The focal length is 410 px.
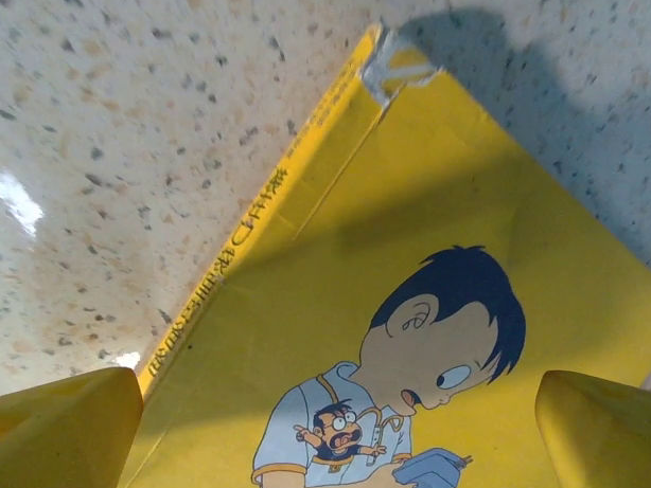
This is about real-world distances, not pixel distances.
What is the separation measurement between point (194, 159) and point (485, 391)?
0.106 meters

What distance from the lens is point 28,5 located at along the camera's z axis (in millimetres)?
81

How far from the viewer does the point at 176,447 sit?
10.2 centimetres

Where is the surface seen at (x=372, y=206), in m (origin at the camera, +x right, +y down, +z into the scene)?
(0.011, -0.009, 0.097)

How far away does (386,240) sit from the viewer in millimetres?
100

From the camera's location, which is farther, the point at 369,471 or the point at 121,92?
the point at 369,471

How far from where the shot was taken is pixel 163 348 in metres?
0.100

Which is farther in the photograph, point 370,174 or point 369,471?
point 369,471

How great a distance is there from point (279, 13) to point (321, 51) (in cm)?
1.3

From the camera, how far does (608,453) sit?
0.229ft

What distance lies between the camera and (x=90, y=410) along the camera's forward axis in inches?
3.06

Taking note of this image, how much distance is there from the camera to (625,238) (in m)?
0.142

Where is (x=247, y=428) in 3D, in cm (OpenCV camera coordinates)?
(-2.0, 4.8, 10.6)

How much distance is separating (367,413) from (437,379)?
0.073ft

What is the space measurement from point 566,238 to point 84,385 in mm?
124

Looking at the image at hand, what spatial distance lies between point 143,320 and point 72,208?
32 millimetres

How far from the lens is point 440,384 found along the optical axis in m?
0.119

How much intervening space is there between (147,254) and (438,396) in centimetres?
8.9

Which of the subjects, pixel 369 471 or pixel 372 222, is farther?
pixel 369 471

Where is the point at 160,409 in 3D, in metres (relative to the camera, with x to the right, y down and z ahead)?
(-0.039, 0.039, 0.098)

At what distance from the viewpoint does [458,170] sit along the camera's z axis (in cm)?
9.9
